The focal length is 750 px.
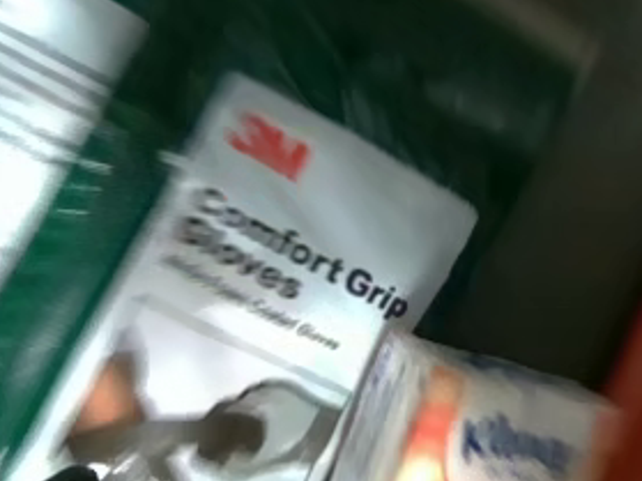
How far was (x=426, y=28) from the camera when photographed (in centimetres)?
15.5

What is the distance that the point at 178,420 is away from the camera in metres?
0.148

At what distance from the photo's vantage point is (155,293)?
5.79 inches

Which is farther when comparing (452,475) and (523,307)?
(523,307)

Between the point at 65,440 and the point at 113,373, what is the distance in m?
0.015

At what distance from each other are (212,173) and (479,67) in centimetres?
6.1

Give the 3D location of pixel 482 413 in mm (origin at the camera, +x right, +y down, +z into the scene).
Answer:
(33, 35, 148)

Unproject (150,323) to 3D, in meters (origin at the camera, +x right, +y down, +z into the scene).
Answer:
(-0.032, 0.016, 0.147)

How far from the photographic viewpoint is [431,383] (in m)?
0.145

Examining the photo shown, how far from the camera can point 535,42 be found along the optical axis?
0.159 m

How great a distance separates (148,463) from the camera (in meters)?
0.147

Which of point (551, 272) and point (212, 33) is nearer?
point (212, 33)

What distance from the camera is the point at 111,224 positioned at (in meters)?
0.146

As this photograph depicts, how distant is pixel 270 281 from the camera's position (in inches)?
5.92

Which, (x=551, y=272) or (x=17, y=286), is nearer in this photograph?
(x=17, y=286)

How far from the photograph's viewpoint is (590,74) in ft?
0.531

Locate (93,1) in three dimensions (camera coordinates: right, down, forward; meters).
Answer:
(-0.042, -0.044, 0.142)

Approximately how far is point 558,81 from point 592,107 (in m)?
0.010

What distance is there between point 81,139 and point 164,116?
0.62 inches
